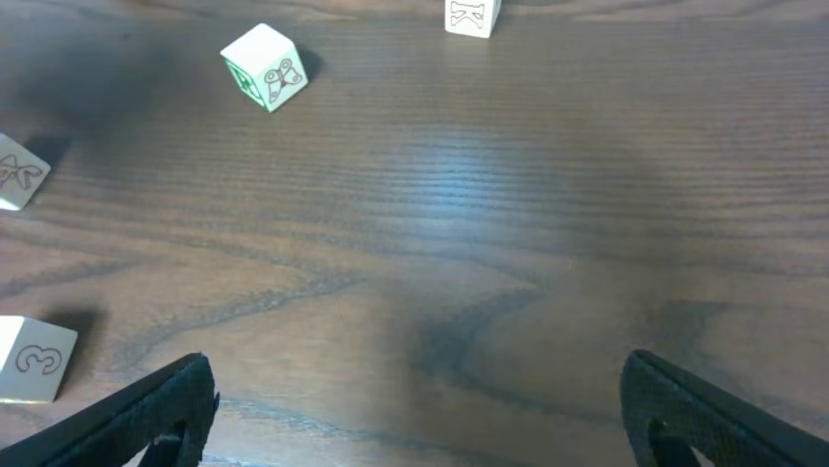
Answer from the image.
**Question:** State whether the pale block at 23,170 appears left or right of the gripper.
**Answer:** Left for the pale block at 23,170.

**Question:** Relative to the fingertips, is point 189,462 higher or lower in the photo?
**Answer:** In the photo, point 189,462 appears lower than the fingertips.

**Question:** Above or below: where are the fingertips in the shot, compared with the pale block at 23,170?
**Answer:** In the shot, the fingertips are below the pale block at 23,170.

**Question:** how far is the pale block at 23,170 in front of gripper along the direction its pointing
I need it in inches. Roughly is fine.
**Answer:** 6in from the fingertips.

